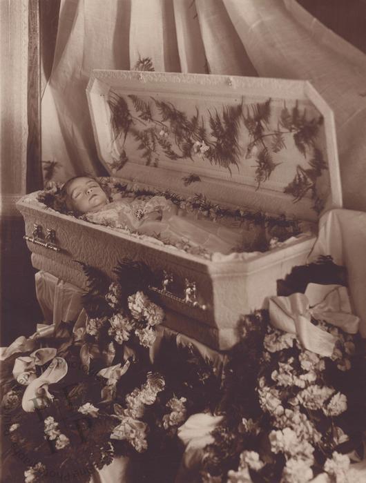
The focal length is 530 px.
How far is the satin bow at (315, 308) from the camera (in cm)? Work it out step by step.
Opposite edges: (269, 319), (359, 319)
True size ~ 29.6 cm
Size in the image = 359 - 269 = 90 px
Depth = focal length * true size / size in the image = 530 * 29.6 / 90 = 174.3 cm
